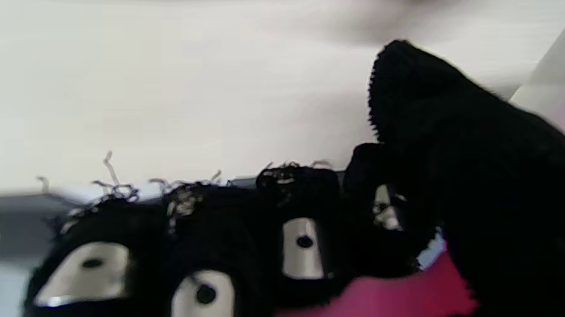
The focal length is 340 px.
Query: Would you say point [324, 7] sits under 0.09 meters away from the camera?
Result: no
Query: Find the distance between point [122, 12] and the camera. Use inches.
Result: 5.2 inches
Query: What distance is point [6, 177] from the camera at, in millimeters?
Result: 292 millimeters
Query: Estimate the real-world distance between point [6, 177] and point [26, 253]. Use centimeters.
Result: 18.5 centimeters
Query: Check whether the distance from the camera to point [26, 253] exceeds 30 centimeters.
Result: yes
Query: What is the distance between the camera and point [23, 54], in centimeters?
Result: 14.7 centimeters
